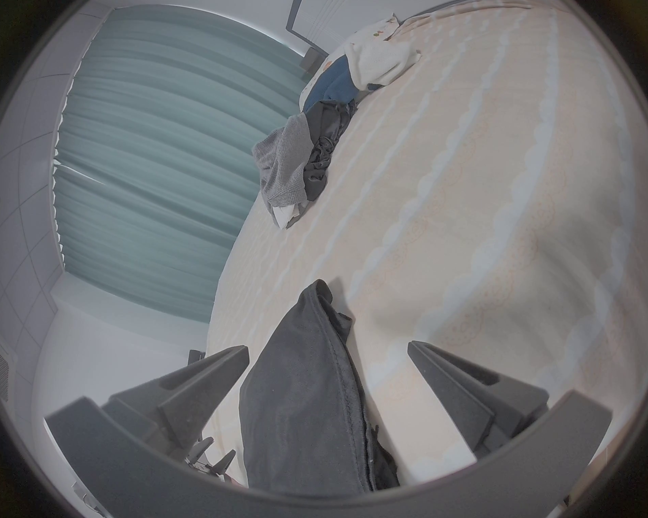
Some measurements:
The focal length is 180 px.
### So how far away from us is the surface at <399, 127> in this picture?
18.9 cm

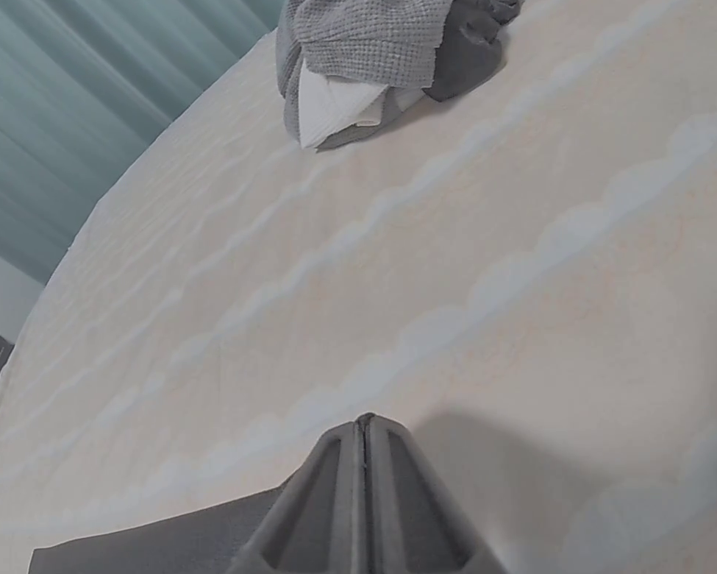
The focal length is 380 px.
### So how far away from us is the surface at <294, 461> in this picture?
13.8 cm

